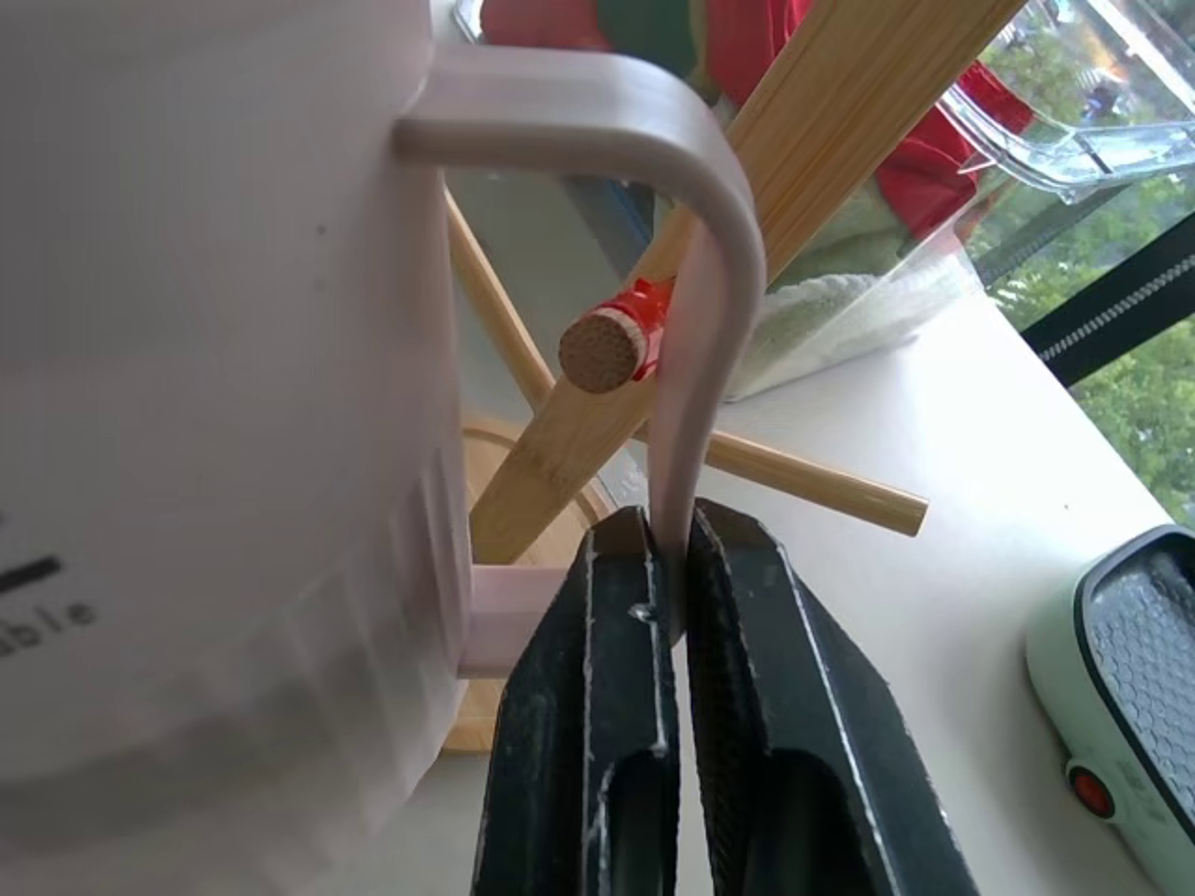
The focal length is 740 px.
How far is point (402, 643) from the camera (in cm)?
9.6
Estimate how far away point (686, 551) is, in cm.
8.5
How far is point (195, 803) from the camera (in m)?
0.08
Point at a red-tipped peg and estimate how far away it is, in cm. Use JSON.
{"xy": [609, 342], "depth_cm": 10.3}
